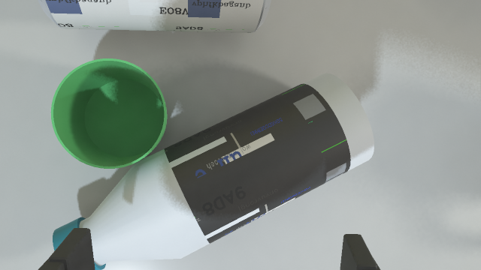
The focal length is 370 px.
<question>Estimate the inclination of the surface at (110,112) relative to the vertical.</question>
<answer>approx. 90 degrees</answer>
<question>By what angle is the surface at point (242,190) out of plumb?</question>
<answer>approx. 78 degrees</answer>
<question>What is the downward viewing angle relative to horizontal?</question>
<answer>approx. 81 degrees</answer>
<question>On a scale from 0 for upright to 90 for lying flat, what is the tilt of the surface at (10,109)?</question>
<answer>approx. 90 degrees</answer>
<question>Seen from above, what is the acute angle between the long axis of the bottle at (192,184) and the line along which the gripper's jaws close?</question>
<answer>approx. 27 degrees</answer>
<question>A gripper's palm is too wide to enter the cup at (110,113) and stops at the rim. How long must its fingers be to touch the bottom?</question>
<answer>approx. 5.0 centimeters</answer>
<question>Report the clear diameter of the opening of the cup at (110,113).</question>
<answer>approx. 5.0 centimeters</answer>
